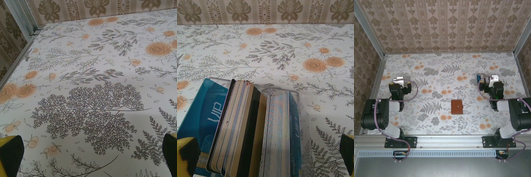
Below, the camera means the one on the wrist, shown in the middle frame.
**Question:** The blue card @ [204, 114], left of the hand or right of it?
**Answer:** Left.

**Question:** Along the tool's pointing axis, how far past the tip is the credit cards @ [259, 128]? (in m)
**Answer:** 0.030 meters.

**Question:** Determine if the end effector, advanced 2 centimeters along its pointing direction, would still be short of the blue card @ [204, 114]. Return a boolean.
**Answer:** True

